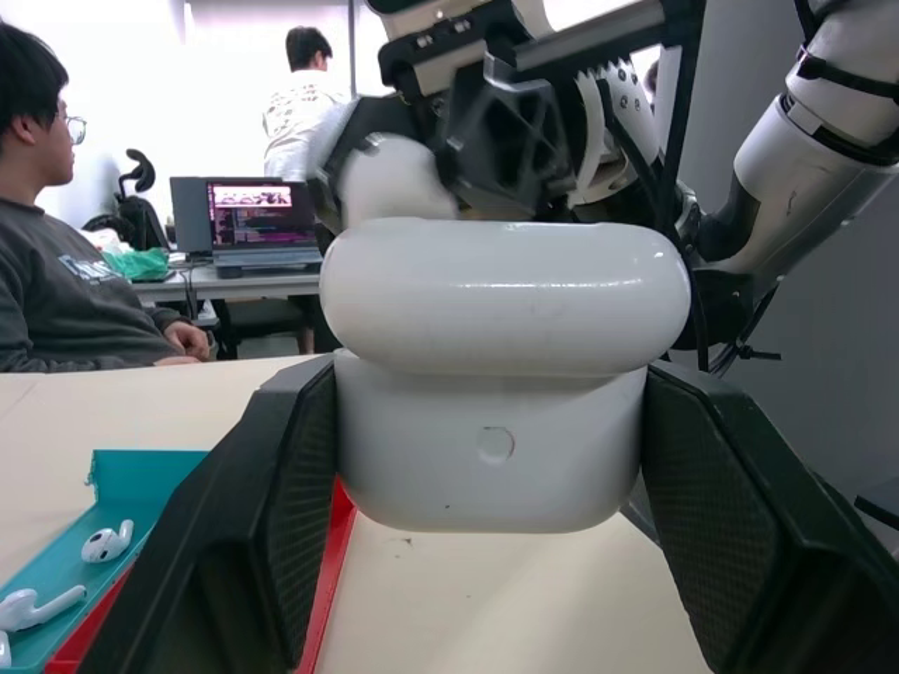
Q1. Can I get the width of the white case at (492, 443) (millimeters)?
A1. Approximately 49 millimetres.

Q2. Estimate how far from the lens the white case at (492, 443) is. Report lengths in millimeters.
A2. 86 millimetres from the camera.

